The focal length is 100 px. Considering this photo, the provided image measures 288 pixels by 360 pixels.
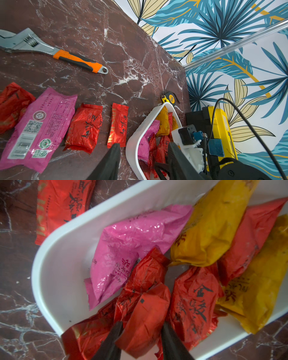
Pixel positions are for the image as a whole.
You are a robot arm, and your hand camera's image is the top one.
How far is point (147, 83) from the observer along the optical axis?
43.3cm

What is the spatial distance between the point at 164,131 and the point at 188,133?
0.411ft

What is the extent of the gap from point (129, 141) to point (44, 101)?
0.205 metres

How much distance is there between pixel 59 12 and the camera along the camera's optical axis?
0.253 meters

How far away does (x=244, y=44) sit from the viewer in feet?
2.022

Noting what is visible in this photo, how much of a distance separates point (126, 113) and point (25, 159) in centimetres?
20.3

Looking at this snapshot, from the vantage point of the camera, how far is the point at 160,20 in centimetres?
50.7

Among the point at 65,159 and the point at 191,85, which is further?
the point at 191,85

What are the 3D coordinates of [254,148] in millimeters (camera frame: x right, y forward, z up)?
(546, 496, -270)

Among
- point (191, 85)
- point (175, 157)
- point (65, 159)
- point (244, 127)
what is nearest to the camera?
point (175, 157)

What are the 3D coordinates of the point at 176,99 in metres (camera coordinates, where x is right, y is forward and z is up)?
(0.189, 0.574, -0.052)

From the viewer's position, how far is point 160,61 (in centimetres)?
55.9

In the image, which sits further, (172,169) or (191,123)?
(191,123)

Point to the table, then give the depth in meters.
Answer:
(124,46), 0.389 meters

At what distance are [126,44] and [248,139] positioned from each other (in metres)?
0.739

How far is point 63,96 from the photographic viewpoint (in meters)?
0.200

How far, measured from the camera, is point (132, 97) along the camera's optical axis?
0.355 m

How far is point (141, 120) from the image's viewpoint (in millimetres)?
358
